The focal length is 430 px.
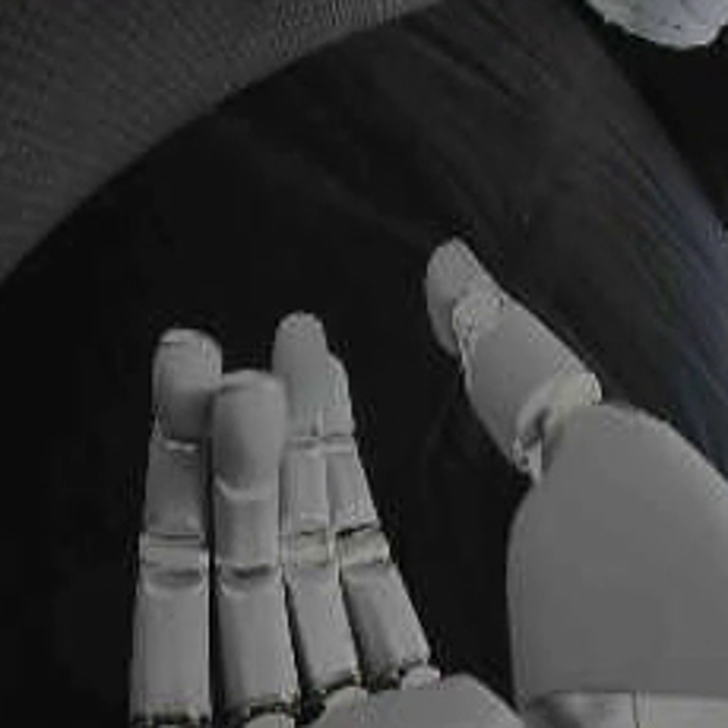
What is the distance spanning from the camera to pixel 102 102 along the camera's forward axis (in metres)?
0.229

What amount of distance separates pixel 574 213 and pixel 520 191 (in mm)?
247

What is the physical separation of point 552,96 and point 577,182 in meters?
0.339

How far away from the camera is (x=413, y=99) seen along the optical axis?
1.057 m

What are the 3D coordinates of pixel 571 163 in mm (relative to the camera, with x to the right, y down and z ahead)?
(697, -586, 1324)

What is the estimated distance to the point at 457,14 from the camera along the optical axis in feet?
4.308

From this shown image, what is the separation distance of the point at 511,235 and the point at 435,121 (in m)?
0.316

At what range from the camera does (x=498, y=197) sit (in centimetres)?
108.2

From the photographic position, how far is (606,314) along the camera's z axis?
3.801 ft

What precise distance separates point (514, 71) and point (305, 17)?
50.27 inches

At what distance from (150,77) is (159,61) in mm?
10

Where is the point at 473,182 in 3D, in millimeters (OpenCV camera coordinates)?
(271, -384, 1054)

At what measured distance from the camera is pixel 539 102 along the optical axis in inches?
53.49

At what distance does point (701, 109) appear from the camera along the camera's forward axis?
1.920 meters

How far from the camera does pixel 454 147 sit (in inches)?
41.87

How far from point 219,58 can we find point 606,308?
3.975ft

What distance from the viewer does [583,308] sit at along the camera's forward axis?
111.5 centimetres

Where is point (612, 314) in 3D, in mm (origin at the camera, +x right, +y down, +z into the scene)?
(763, -141, 1176)
